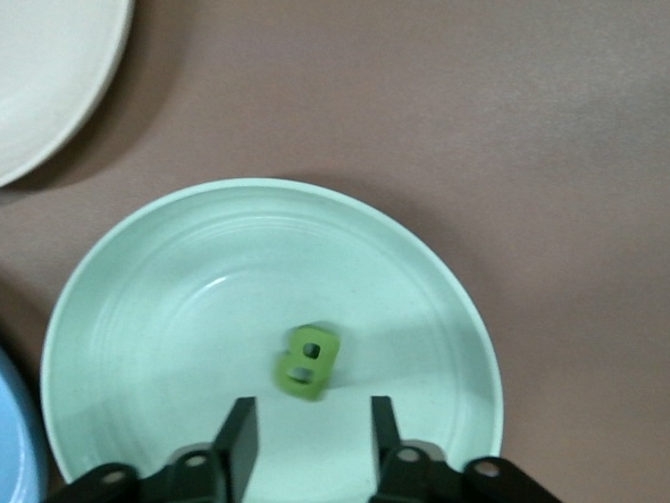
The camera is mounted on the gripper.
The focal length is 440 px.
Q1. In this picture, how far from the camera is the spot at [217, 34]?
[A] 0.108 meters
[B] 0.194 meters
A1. B

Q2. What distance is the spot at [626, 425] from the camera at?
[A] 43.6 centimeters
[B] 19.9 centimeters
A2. B

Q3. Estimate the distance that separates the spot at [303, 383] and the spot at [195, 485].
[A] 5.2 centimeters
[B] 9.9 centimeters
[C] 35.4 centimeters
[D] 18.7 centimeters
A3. B

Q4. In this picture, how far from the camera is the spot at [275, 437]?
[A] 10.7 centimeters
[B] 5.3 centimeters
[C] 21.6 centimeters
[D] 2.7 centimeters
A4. C

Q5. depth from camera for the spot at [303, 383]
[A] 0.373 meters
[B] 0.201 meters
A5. B

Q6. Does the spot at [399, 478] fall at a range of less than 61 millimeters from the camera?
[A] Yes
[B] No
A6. B

